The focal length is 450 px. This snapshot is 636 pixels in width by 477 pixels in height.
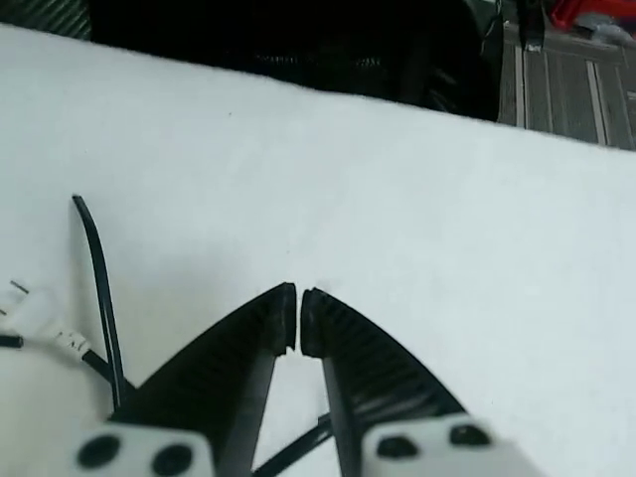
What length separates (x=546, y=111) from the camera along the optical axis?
119.0cm

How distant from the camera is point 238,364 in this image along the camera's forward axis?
9.9 cm

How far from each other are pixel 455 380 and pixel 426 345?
0.02 m

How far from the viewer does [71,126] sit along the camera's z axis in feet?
0.88

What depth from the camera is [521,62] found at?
128.4 centimetres

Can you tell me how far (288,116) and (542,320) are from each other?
7.36 inches

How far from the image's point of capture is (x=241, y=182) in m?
0.26

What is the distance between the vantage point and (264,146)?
0.888ft

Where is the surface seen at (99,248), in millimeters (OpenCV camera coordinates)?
(-115, 5, 228)

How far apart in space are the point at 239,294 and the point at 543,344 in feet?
0.50

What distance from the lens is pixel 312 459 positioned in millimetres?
189

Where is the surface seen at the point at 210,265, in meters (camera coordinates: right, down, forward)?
(-0.060, 0.014, 0.229)

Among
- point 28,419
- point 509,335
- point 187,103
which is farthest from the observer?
point 187,103

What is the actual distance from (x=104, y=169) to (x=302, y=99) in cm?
12.7

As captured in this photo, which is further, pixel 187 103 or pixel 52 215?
pixel 187 103

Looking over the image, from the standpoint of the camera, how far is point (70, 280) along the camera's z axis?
8.65 inches

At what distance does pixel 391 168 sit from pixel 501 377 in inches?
5.10

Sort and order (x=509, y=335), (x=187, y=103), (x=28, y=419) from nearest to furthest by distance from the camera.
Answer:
(x=28, y=419) < (x=509, y=335) < (x=187, y=103)

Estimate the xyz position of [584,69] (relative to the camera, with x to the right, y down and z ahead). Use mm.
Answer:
(740, -486, 1286)

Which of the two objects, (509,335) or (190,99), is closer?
(509,335)

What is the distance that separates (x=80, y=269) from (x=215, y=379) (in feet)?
0.53

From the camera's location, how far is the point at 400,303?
22.6 centimetres
